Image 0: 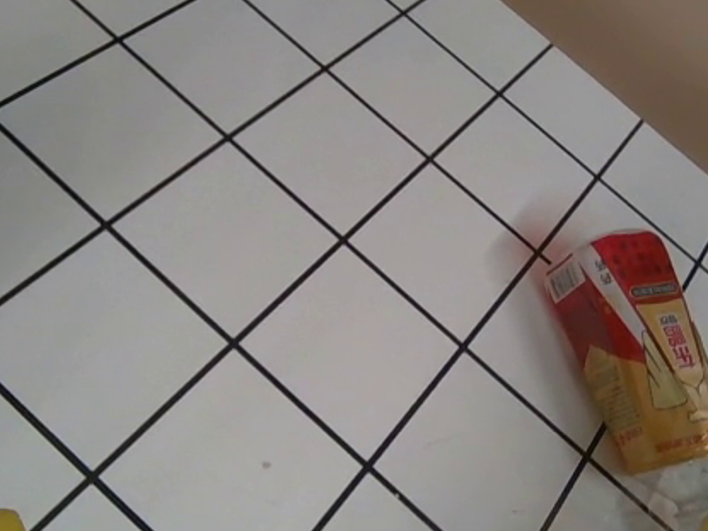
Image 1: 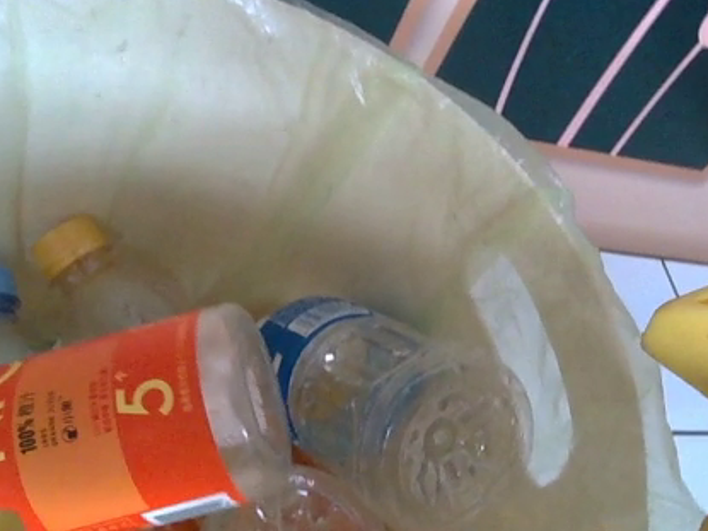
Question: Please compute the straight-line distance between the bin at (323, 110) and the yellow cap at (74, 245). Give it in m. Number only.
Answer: 0.126

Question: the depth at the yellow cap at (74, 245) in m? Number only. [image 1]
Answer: 0.295

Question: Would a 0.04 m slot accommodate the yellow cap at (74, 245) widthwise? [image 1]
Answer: Yes.

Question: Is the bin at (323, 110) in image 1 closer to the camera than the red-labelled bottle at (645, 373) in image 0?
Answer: Yes.

